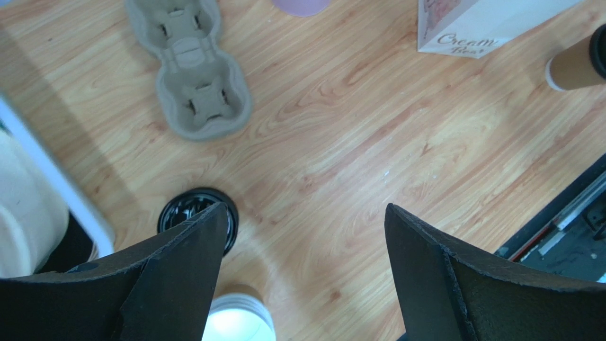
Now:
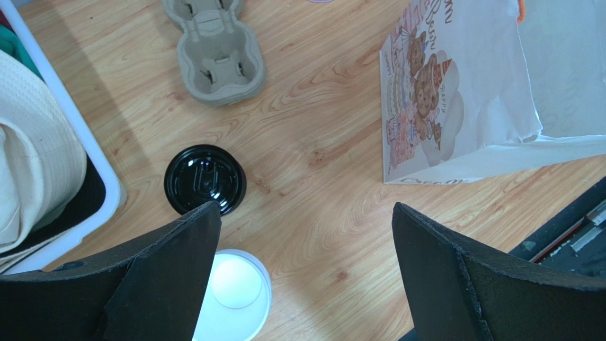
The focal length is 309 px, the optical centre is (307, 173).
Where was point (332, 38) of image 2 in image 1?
[317, 56]
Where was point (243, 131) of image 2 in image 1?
[230, 160]
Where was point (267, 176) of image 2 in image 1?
[258, 205]
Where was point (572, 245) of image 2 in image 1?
[539, 250]
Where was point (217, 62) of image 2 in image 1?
[198, 90]
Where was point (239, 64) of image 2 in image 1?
[223, 92]
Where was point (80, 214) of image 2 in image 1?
[68, 261]
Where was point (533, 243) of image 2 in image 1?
[506, 249]
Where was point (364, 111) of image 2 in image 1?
[352, 132]
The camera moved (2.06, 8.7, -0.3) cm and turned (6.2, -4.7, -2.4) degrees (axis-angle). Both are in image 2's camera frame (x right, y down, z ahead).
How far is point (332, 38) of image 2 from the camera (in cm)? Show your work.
Same point in image 1: (317, 56)
Lens distortion: small
With the camera's turn undone = (317, 56) rotated by (-6.2, 4.7, 2.4) degrees = (346, 93)
Shift in y = 93 − 38 = 55 px
Pixels from centre = 93 − 173 = -80 px
Depth = (focal length × move down − pixels from centre × move ahead) ÷ shift = (309 × 8.7 − (-80) × (-0.3)) ÷ 55 = (2688.3 − 24) ÷ 55 = 2664.3 ÷ 55 = 48.4 cm
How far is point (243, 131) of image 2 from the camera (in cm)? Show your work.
Same point in image 1: (230, 160)
Lens distortion: small
With the camera's turn undone = (230, 160) rotated by (-6.2, 4.7, 2.4) degrees = (256, 191)
Shift in y = 191 − 131 = 60 px
Pixels from centre = 191 − 173 = 18 px
Depth = (focal length × move down − pixels from centre × move ahead) ÷ shift = (309 × 8.7 − 18 × (-0.3)) ÷ 60 = (2688.3 − (-5.4)) ÷ 60 = 2693.7 ÷ 60 = 44.9 cm
